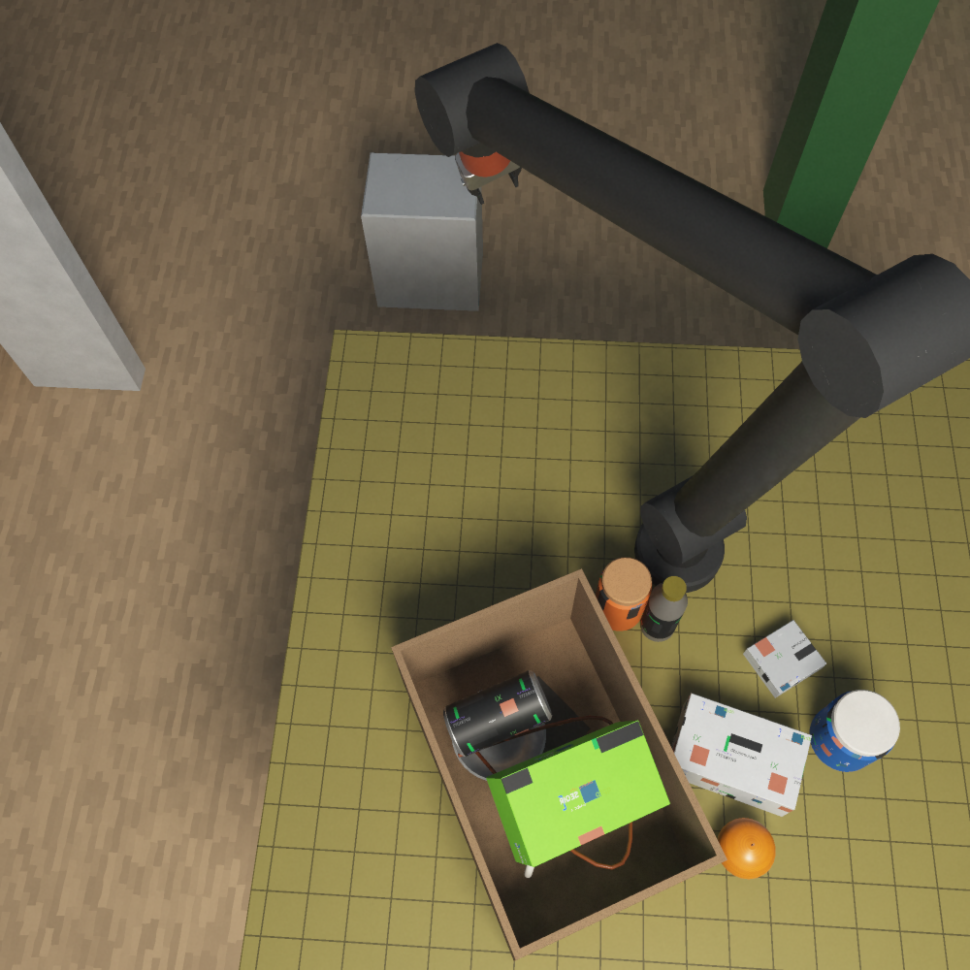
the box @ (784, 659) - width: 9 centimetres
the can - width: 6 centimetres
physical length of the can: 12 centimetres
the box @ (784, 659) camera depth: 138 centimetres
